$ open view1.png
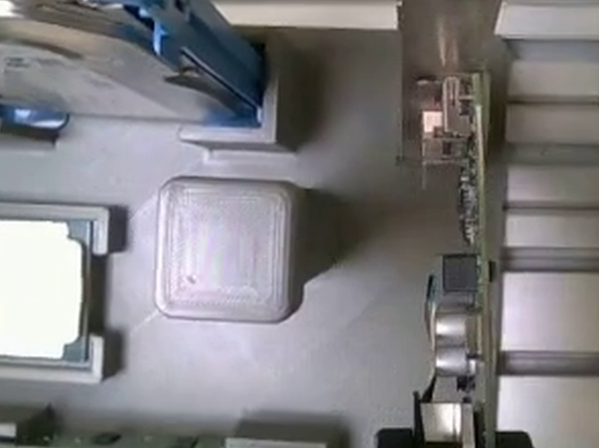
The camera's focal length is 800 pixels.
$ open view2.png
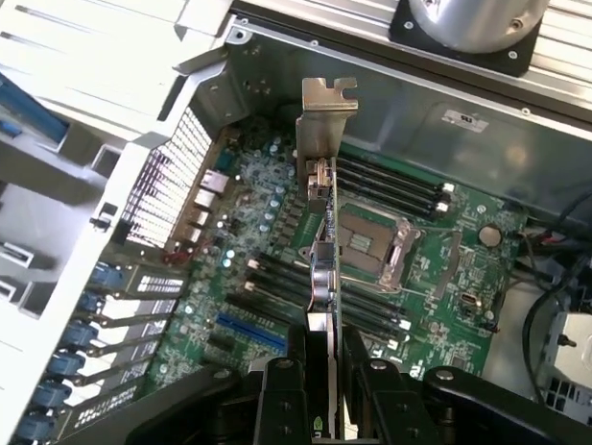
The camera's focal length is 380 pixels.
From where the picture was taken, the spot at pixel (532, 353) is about 33.5 centimetres away.
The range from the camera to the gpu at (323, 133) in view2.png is 15.2 centimetres.
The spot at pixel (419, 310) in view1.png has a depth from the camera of 28.9 centimetres.
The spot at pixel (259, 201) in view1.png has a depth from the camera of 15.2 centimetres.
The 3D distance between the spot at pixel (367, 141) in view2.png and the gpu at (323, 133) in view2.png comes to 23.3 centimetres.
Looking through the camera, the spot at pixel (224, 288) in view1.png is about 15.4 centimetres away.
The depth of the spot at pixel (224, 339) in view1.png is 29.9 centimetres.
